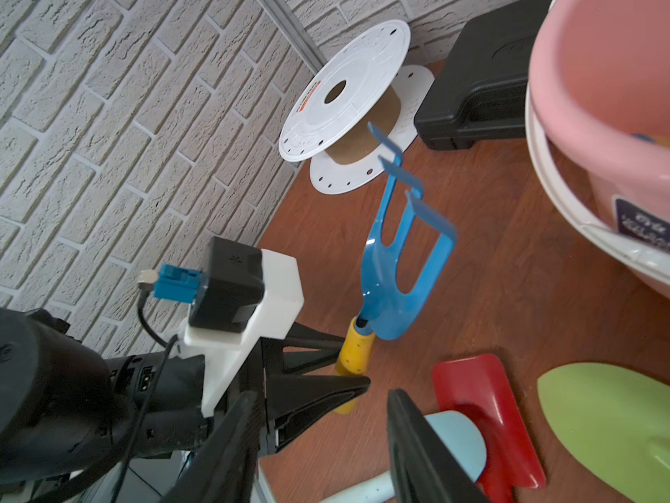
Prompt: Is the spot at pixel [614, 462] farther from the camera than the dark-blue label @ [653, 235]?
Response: Yes.

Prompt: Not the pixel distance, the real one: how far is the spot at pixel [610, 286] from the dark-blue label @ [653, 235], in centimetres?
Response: 11.4 cm.

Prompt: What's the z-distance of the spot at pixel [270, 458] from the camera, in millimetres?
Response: 396 mm.

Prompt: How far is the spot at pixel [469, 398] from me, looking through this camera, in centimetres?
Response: 26.4 cm.

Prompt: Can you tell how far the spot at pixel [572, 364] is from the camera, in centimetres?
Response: 23.1 cm.

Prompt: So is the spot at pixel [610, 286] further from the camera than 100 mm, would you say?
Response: Yes.

